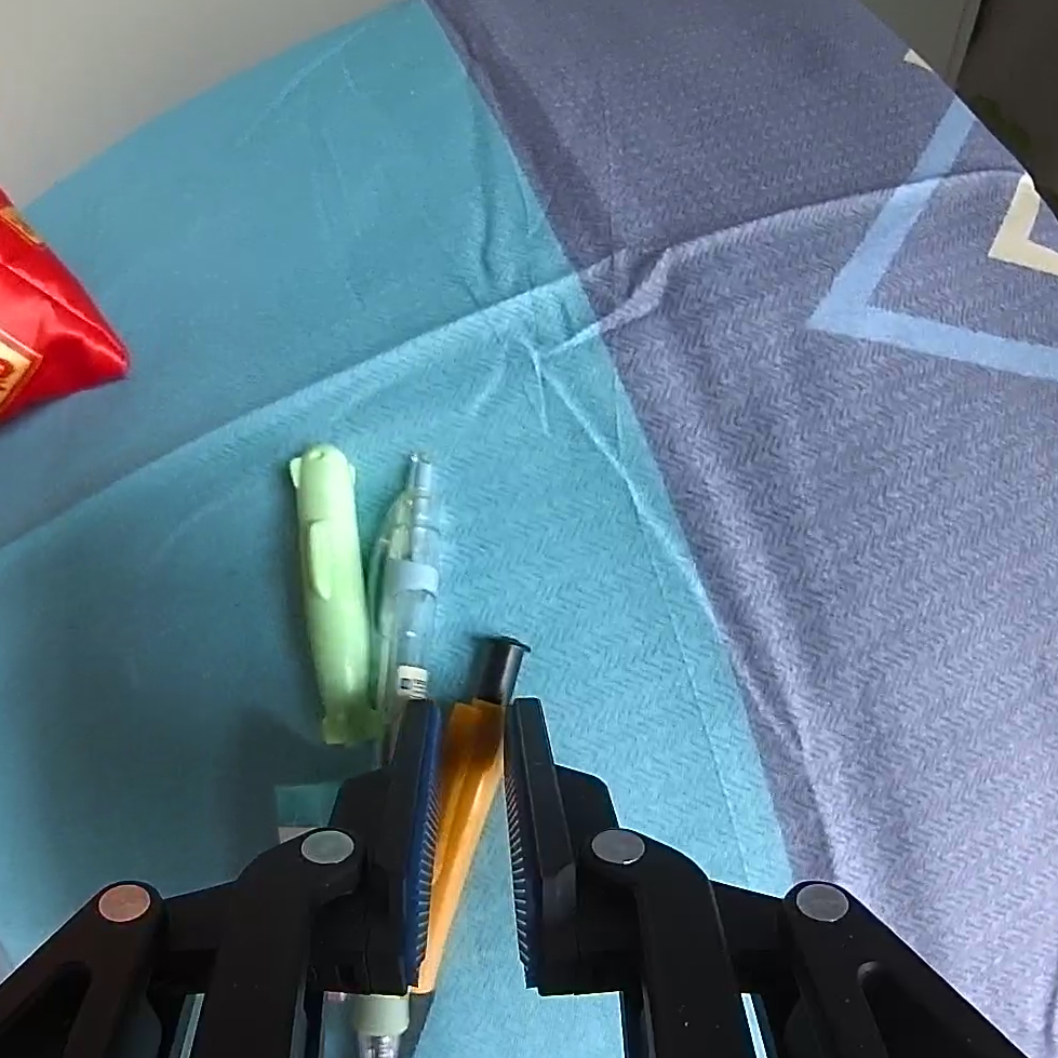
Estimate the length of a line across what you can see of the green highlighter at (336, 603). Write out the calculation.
Physical size ≈ 6.7 cm
Endpoints: (318, 446), (352, 742)
Size in pixels = √((352 - 318)² + (742 - 446)²) = 298 px
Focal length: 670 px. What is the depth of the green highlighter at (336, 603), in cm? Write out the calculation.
Depth = focal length · physical size / size in pixels = 670 · 6.7 / 298 = 15.1 cm
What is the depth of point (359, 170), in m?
0.180
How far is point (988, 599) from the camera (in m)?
0.114
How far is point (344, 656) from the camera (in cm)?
13.7
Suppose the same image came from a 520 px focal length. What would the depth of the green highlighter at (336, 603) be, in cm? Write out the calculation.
Depth = focal length · physical size / size in pixels = 520 · 6.7 / 298 = 11.7 cm
